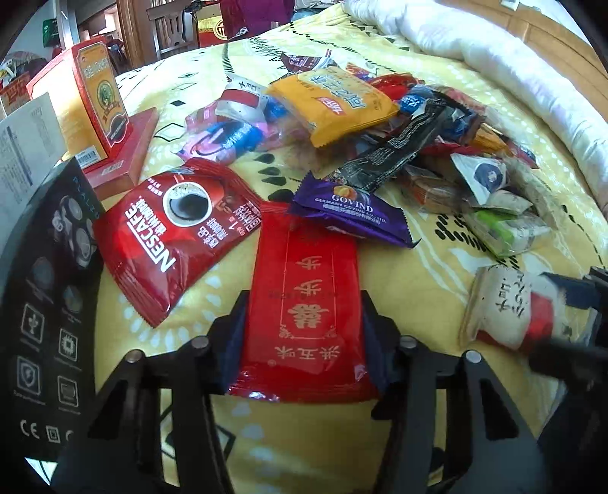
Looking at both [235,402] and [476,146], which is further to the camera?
[476,146]

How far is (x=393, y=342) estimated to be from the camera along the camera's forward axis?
0.247ft

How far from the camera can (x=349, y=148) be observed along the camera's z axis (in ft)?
0.536

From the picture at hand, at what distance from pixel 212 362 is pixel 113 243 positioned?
104mm

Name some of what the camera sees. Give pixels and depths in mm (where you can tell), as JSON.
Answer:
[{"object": "red Nescafe sachet", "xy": [178, 231], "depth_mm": 121}, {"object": "yellow patterned bed", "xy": [429, 274], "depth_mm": 118}, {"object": "white duvet", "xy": [512, 68]}, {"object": "black box", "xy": [41, 304]}, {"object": "purple Govind packet", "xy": [353, 212], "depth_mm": 124}, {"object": "orange box", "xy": [95, 99]}]

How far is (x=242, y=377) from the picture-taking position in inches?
3.20

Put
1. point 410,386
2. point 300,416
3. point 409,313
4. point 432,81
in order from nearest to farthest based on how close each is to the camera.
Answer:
point 410,386
point 300,416
point 409,313
point 432,81

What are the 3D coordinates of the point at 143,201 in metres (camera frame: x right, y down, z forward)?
(-0.097, -0.026, 0.120)

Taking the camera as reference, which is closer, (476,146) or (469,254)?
(469,254)

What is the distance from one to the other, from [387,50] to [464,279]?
682 mm

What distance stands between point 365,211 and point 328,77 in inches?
4.88

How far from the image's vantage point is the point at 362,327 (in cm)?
9.3

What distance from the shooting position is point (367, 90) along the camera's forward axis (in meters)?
0.147

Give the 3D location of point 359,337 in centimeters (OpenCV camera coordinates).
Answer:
(2.5, 4.0, 9.1)

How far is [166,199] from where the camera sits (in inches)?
4.94

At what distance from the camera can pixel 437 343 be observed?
0.292 ft

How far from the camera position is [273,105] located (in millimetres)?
193

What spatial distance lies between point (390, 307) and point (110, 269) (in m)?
0.160
